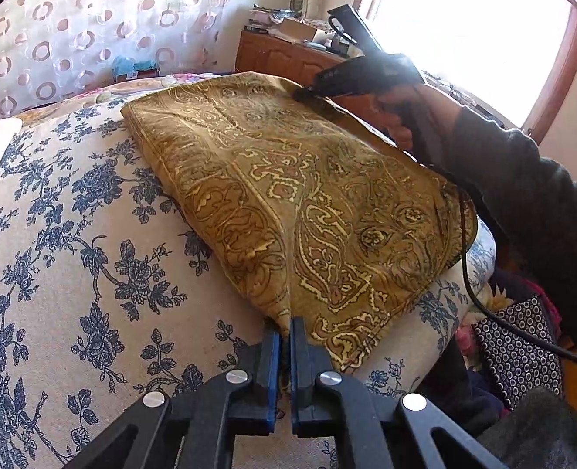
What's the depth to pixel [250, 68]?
About 179.4 centimetres

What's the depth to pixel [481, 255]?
About 24.5 centimetres

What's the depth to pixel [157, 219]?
About 17.1 centimetres

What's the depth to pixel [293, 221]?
About 15.8 centimetres

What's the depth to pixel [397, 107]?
About 25.0 centimetres

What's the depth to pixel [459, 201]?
About 21.7 centimetres

